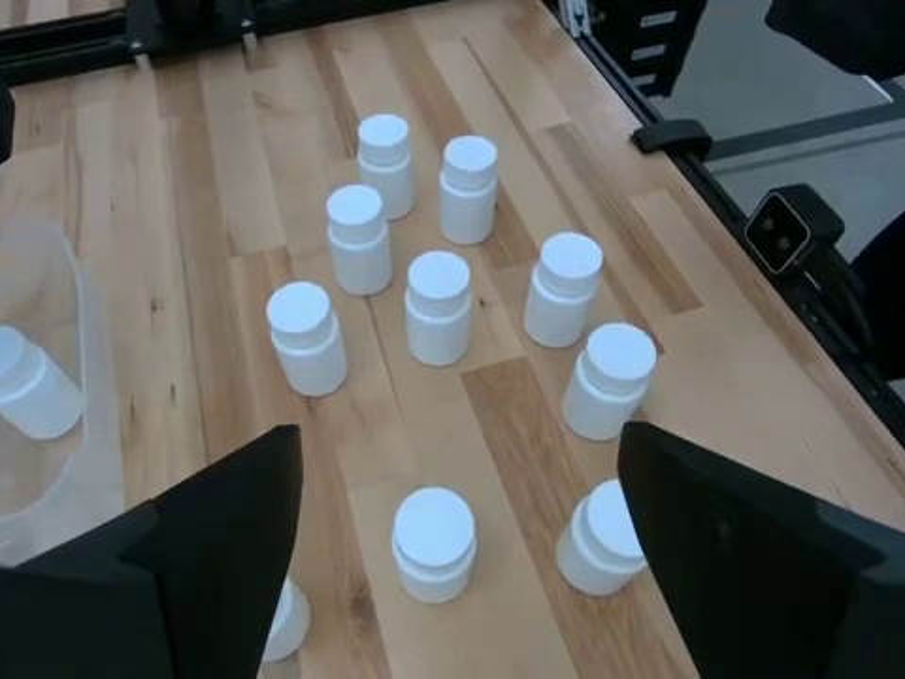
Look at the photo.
If a person nudged the bin @ <95, 406> into line with the gripper, toward which side of the image would they nudge it?
a: left b: right
b: right
Is the gripper situated to the left of the pale bottle @ <17, 378>?
a: No b: Yes
a: No
